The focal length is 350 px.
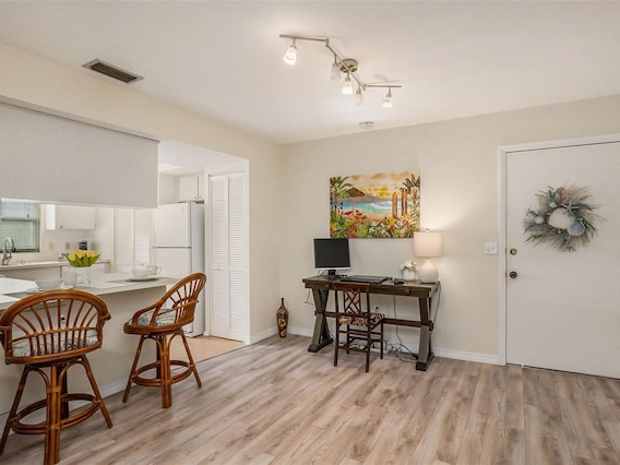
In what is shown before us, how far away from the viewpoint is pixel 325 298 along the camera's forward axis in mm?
4102

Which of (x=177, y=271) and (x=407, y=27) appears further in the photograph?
(x=177, y=271)

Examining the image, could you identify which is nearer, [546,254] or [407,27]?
[407,27]

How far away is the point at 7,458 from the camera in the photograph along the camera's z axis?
6.95 ft

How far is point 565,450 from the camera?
2082mm

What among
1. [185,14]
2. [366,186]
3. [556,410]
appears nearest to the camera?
[185,14]

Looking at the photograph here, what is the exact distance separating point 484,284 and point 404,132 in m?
1.86

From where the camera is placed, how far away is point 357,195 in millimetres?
4235

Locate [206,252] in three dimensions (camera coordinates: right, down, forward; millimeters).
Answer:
(-1361, 269, 4698)

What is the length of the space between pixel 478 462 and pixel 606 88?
3.09 meters

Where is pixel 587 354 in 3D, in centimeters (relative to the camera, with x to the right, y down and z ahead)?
(254, 111, 313)

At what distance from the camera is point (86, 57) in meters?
2.44

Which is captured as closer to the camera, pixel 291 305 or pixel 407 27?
pixel 407 27

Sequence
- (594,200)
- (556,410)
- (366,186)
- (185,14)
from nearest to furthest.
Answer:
(185,14), (556,410), (594,200), (366,186)

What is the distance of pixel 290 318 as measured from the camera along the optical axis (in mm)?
4728

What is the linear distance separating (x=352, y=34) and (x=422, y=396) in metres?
2.72

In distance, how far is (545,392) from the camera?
112 inches

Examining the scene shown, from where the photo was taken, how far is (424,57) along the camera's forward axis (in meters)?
2.40

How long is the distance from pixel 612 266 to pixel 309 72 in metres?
3.12

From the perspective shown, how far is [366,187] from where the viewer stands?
4.19 m

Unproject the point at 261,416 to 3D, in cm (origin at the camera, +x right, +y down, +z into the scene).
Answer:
(-35, 134, 257)

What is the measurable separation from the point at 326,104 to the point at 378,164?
1.12 meters

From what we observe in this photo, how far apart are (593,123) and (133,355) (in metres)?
4.61
